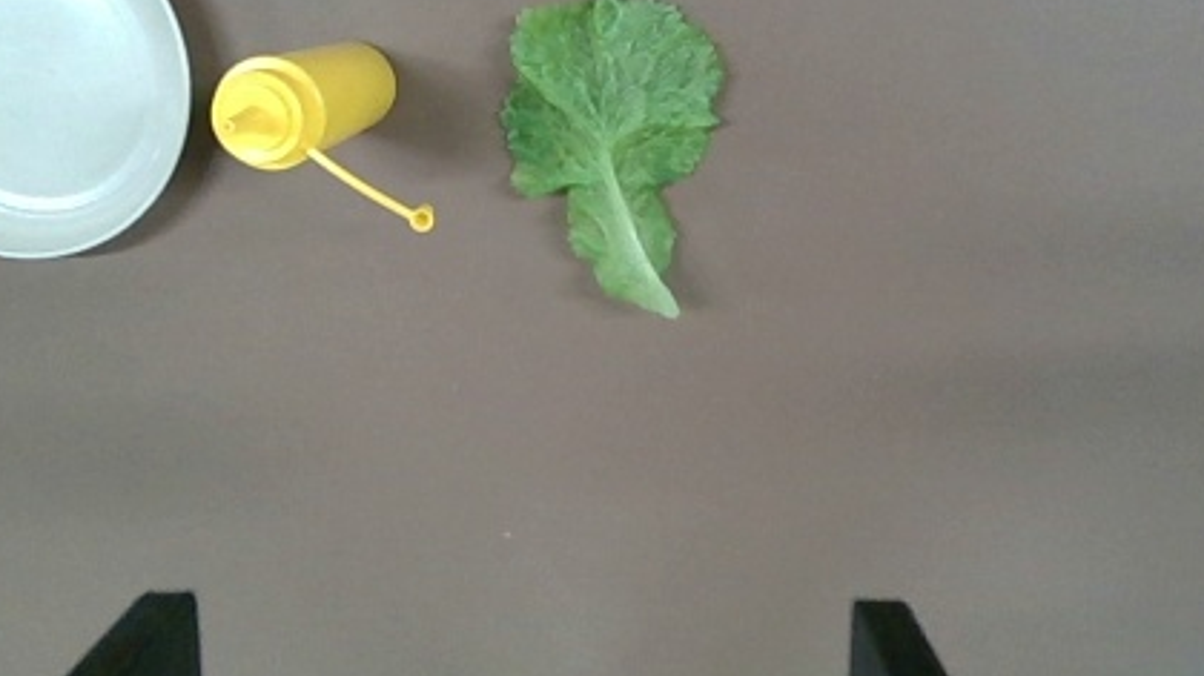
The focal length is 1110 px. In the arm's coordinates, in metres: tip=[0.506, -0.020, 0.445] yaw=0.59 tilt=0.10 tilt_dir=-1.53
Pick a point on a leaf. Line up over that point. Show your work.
Leaf: at (612, 104)
Going straight down, the gripper lands at: (622, 174)
Offset right in the image ≈ -0.006 m
Offset up in the image ≈ 0.036 m
Image right, in the arm's axes = (cos(yaw), sin(yaw)) = (cos(0.59), sin(0.59)) = (0.831, 0.556)
Image up, in the arm's axes = (-sin(yaw), cos(yaw)) = (-0.556, 0.831)
Move = offset right · image right + offset up · image up = -0.006 · (0.831, 0.556) + 0.036 · (-0.556, 0.831) = (-0.025, 0.027) m
Goal = tip + move = (0.506, -0.020) + (-0.025, 0.027) = (0.481, 0.007) m
Distance to move = √((-0.025)² + 0.027²) = 0.037 m
Lined up before the move (within 0.02 m)? 0.037 ≥ 0.02, so no
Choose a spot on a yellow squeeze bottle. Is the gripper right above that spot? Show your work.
Yellow squeeze bottle: at (293, 104)
Going straight down, the gripper lands at: (622, 174)
Offset right in the image ≈ -0.131 m
Offset up in the image ≈ 0.049 m
Image right, in the arm's axes = (cos(yaw), sin(yaw)) = (cos(0.59), sin(0.59)) = (0.831, 0.556)
Image up, in the arm's axes = (-sin(yaw), cos(yaw)) = (-0.556, 0.831)
Move = offset right · image right + offset up · image up = -0.131 · (0.831, 0.556) + 0.049 · (-0.556, 0.831) = (-0.136, -0.032) m
Goal = tip + move = (0.506, -0.020) + (-0.136, -0.032) = (0.370, -0.052) m
Distance to move = √((-0.136)² + (-0.032)²) = 0.140 m
Lined up (within 0.02 m)? 0.140 ≥ 0.02, so no
